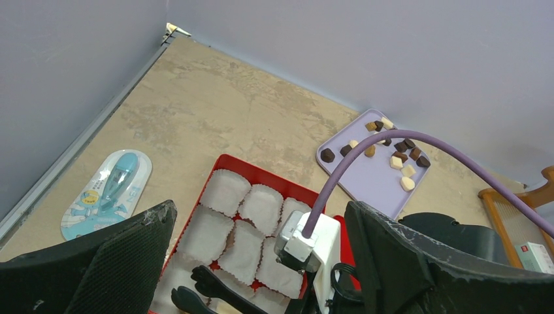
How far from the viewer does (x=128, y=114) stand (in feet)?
1.657

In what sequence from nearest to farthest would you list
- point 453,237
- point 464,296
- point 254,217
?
point 464,296 < point 453,237 < point 254,217

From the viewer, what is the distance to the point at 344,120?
2.377 feet

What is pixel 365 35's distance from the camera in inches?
24.76

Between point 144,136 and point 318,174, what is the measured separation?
0.342 m

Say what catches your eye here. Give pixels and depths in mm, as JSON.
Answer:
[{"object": "blue-and-white blister pack", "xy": [108, 193], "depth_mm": 406}]

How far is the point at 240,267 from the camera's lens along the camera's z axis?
0.413 metres

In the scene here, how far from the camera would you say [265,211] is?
0.479m

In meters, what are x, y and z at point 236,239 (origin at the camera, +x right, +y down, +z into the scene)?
(-0.070, 0.123, 0.436)

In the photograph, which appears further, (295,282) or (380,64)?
(380,64)

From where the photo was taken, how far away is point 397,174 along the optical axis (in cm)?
67.7

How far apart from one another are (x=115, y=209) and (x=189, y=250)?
123 mm

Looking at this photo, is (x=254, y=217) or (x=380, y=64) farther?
(x=380, y=64)

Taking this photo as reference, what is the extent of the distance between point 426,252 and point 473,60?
715 millimetres

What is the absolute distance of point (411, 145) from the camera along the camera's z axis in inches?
29.27

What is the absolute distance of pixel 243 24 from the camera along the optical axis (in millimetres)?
661

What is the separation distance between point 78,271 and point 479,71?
80.1 centimetres

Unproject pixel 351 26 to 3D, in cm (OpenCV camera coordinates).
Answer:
(15.6, -29.6, 62.0)
